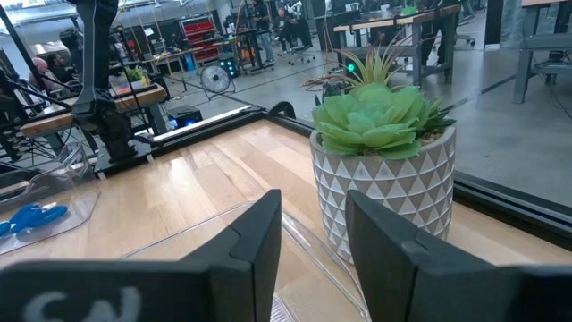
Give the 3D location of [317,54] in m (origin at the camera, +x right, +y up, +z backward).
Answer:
(0.483, 1.601, -4.320)

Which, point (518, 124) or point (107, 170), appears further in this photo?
point (518, 124)

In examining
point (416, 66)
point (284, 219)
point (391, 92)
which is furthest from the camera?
point (416, 66)

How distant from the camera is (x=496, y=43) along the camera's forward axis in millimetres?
3851

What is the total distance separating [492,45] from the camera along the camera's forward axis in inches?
159.86

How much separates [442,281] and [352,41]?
10.894ft

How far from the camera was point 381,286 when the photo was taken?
7.6cm

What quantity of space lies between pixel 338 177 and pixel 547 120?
275.7 cm

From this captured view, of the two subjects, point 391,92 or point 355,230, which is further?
point 391,92

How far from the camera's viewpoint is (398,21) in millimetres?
2492

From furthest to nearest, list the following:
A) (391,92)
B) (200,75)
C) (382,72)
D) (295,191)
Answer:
(200,75) > (295,191) > (382,72) > (391,92)

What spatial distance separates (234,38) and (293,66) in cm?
98.9

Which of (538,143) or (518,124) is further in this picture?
(518,124)

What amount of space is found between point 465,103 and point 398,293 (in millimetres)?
3315

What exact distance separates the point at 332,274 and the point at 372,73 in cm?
19.6

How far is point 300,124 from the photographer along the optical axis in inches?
26.71

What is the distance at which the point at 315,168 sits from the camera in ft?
0.923

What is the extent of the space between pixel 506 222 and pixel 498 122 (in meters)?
2.526

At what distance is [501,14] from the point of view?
3571 mm

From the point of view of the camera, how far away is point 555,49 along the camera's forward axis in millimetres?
2375

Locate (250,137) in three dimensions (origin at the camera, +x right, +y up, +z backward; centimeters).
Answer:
(-8.3, 6.0, -70.8)

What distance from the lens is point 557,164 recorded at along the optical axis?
5.574 feet

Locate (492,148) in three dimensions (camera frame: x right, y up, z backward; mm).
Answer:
(1422, 91, -1985)
